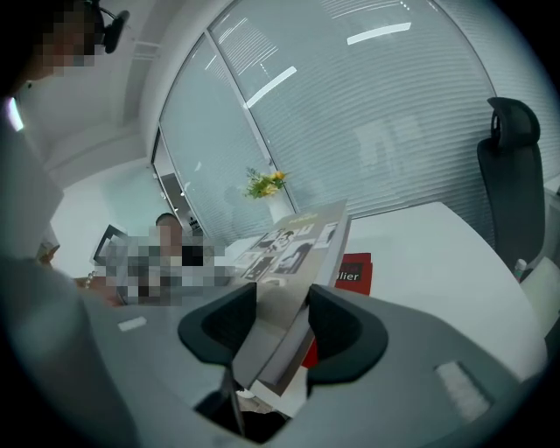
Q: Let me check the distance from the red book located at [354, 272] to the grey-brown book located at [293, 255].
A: ~18.8 cm
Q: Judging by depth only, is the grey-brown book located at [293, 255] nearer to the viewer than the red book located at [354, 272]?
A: Yes
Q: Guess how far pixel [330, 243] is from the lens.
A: 12.3 cm from the camera.
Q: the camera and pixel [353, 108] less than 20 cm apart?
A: No
